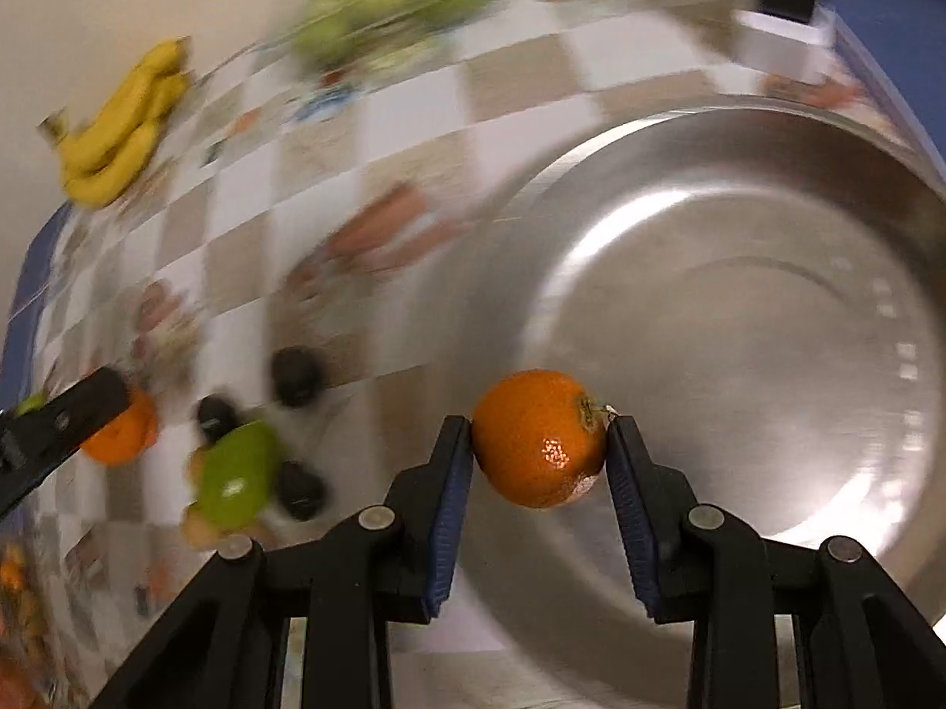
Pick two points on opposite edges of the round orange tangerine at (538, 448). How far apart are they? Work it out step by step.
True size ≈ 3.5 cm
Endpoints: (538, 369), (538, 507)
Size in pixels = 507 − 369 = 138 px
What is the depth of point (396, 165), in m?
0.242
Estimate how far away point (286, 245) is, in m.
0.243
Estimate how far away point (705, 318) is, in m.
0.177
